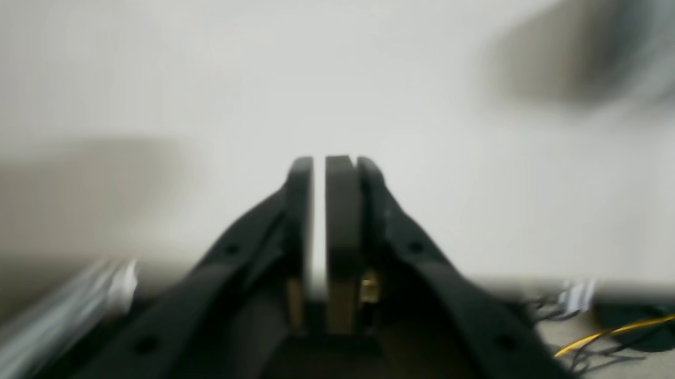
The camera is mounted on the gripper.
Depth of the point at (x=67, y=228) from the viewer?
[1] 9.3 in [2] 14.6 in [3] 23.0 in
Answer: [1]
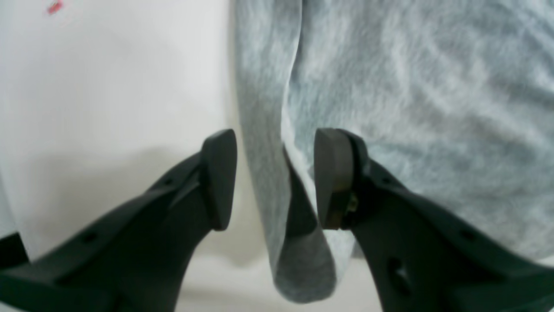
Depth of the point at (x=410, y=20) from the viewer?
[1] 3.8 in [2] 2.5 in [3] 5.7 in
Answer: [3]
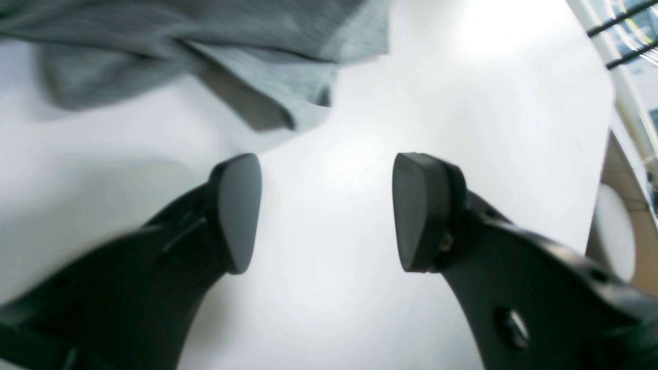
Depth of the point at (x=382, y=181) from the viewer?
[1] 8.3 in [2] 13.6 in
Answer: [1]
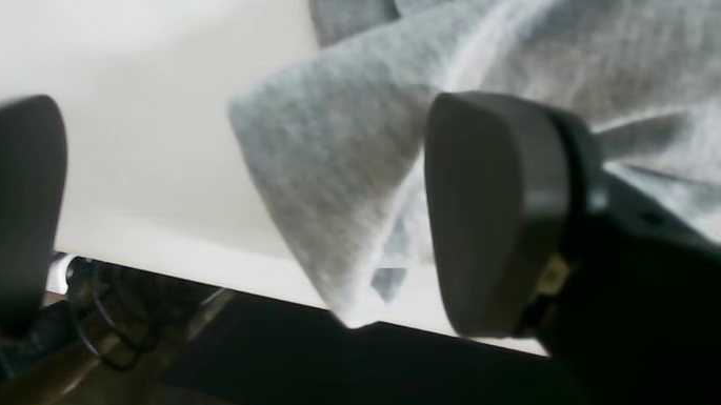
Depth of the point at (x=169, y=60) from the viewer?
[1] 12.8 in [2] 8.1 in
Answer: [2]
